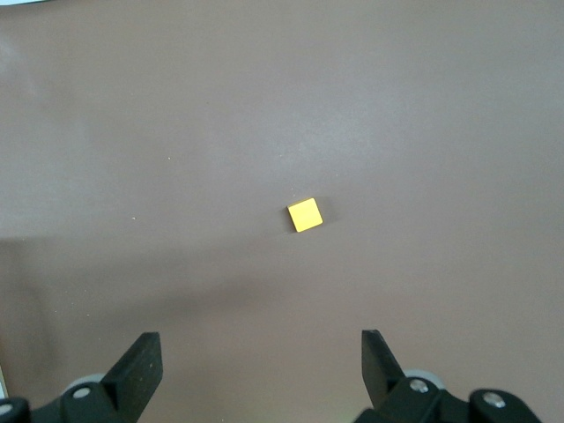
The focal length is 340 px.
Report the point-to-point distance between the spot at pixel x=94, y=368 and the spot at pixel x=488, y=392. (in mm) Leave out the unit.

793

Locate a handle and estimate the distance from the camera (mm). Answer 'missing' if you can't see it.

missing

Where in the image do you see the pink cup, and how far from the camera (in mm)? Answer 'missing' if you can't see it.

missing

